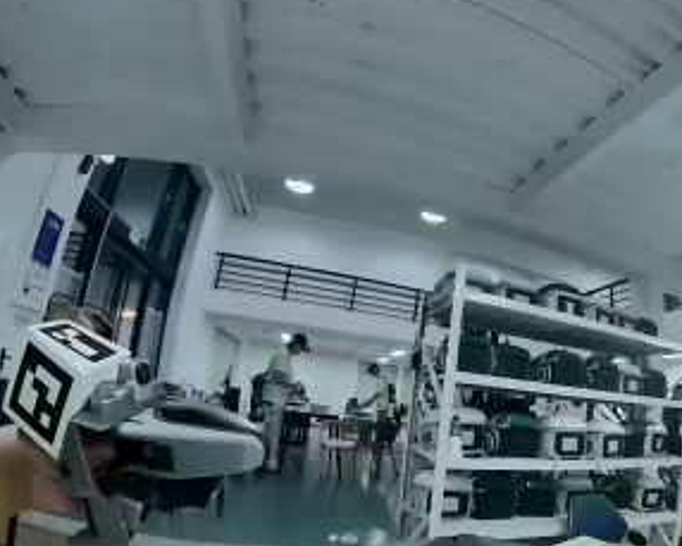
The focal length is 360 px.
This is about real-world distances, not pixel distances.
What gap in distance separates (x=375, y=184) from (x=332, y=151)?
0.365 metres

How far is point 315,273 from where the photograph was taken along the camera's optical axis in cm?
785.3

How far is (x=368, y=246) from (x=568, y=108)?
625.3 centimetres

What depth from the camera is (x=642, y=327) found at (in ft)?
6.685

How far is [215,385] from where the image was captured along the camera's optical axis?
799.5 centimetres

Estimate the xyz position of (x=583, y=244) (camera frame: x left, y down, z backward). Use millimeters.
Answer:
(-1900, -317, -2495)

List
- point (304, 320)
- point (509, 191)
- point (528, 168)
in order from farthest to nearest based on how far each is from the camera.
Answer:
point (304, 320) > point (509, 191) > point (528, 168)

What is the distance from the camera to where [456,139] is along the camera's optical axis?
88.60 inches

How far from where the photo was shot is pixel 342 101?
7.217 ft

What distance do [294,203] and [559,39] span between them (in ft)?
20.261

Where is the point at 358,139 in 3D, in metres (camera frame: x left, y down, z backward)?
(-0.094, -0.906, -2.500)

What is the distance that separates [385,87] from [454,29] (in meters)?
0.538

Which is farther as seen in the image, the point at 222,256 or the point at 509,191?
the point at 222,256

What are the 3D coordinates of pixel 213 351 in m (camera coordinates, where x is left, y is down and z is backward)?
(2.912, 1.660, -8.192)

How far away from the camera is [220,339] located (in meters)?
8.249

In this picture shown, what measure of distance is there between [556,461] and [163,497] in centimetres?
197.2

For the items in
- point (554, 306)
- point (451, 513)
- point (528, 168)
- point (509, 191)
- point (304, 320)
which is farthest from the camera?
point (304, 320)

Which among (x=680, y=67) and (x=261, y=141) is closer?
(x=680, y=67)

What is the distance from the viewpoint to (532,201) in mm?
2306

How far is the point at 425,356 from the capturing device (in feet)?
6.973

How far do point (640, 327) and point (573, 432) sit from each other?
1125mm

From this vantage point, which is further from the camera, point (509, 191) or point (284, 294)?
point (284, 294)

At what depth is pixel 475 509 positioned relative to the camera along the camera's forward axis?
1569 mm
